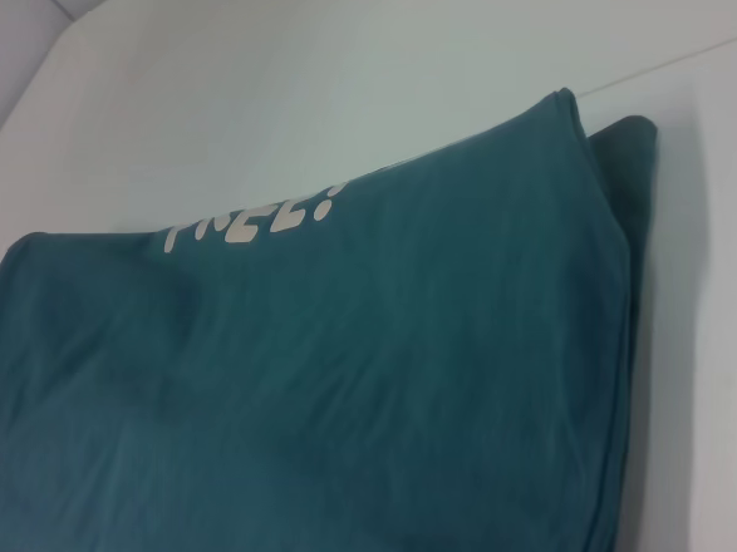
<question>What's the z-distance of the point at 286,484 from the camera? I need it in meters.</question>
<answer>0.350 meters.</answer>
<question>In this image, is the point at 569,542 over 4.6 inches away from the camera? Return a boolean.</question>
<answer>True</answer>
